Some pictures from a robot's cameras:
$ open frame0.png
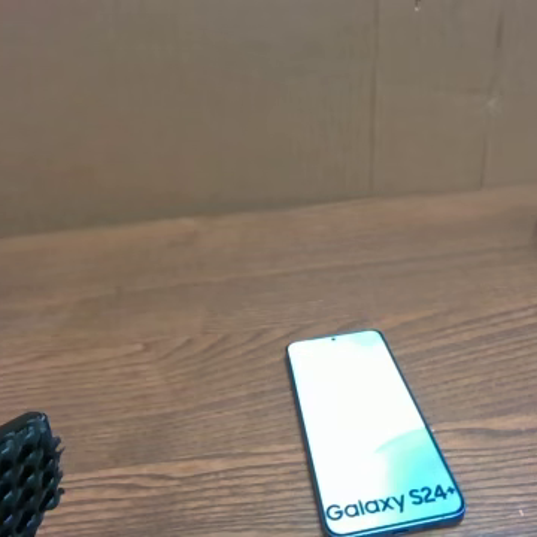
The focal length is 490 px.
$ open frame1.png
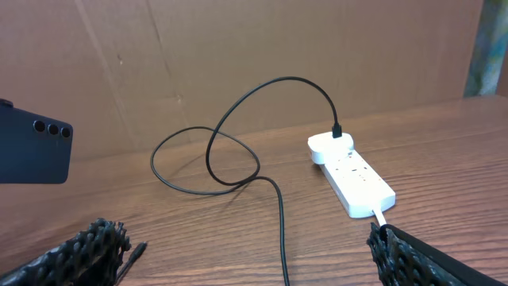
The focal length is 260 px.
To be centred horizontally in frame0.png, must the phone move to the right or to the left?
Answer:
left
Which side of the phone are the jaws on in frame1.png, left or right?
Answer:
right
